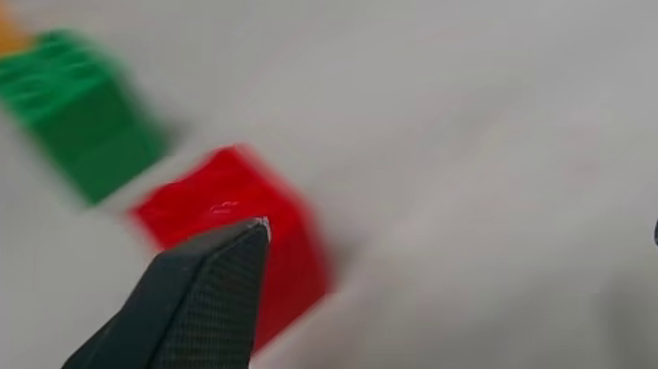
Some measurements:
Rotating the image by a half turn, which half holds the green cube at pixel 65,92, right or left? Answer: Right.
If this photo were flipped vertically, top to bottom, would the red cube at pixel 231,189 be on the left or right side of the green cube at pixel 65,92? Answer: Right.
